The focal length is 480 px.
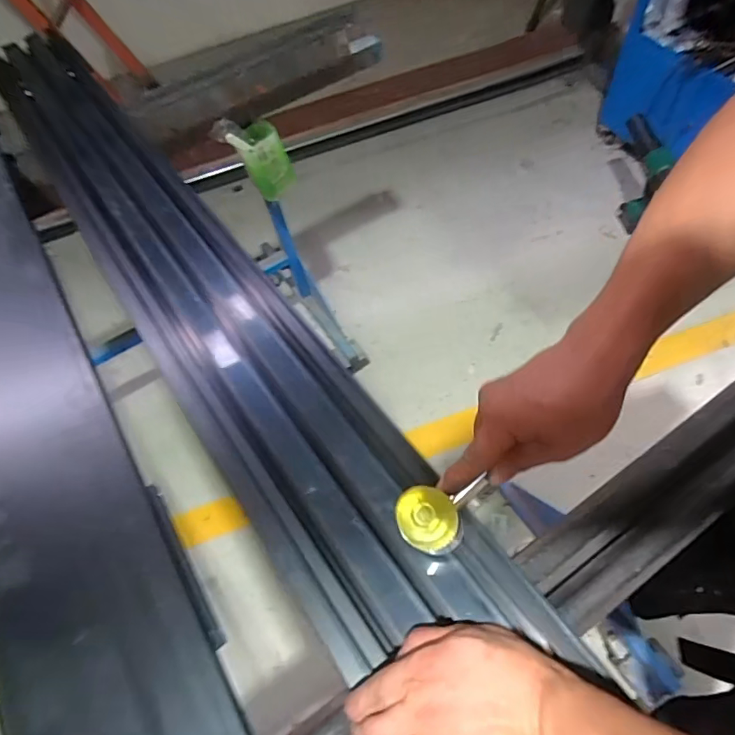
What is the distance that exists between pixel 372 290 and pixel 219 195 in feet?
2.735

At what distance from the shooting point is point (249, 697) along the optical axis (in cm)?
111.8

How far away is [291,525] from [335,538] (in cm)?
4.3

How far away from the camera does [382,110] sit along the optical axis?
2116 mm

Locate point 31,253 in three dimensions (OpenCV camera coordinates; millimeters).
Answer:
(-466, -157, 661)

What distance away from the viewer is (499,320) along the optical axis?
161.0cm

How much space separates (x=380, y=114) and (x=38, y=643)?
2.218 m

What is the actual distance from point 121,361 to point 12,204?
90.8 cm

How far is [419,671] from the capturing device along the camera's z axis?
337 mm

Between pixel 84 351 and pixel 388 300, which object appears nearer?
pixel 84 351

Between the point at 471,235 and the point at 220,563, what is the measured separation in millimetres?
1444

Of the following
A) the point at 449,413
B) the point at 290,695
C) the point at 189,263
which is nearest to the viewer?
the point at 189,263

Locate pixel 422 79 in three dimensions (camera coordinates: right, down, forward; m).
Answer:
(0.239, -1.251, 2.074)

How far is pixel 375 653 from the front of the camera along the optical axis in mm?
388

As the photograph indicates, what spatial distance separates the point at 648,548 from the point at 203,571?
1177 mm

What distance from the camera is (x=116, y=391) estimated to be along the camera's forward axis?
61.33 inches

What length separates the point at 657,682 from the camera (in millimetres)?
994

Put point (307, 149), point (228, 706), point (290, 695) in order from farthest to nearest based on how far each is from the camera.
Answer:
1. point (307, 149)
2. point (290, 695)
3. point (228, 706)

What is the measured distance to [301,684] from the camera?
1167 mm

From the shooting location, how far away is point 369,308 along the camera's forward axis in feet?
5.608

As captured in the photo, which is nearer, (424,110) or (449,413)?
(449,413)

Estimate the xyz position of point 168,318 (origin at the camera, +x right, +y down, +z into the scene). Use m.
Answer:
(-0.251, -0.062, 0.599)

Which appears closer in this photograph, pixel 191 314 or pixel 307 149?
pixel 191 314
